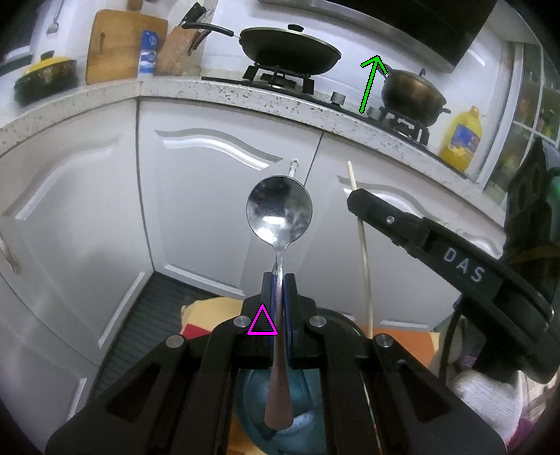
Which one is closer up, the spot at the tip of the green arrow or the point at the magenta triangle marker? The point at the magenta triangle marker
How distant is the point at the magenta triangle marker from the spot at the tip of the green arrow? 108.2 centimetres
